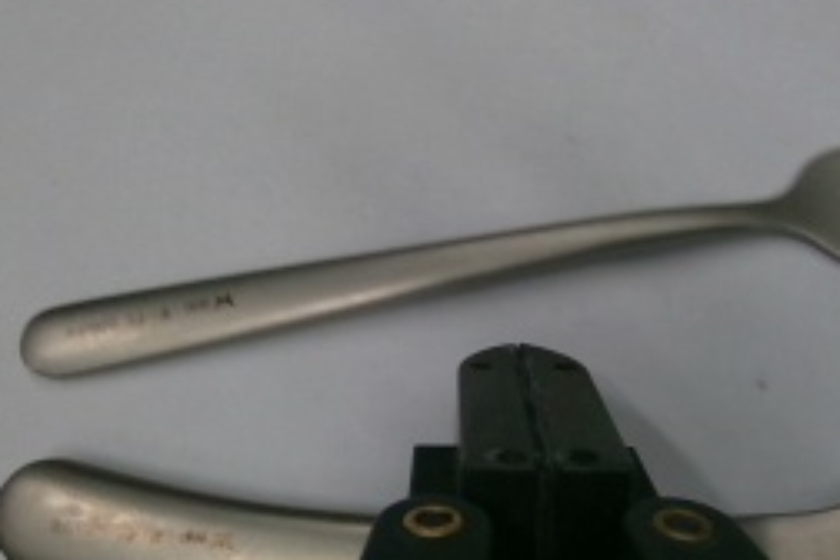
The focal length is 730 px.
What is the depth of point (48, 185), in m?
0.14
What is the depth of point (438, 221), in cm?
12.5
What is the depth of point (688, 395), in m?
0.11
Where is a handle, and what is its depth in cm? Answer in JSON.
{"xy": [91, 335], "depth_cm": 12.5}
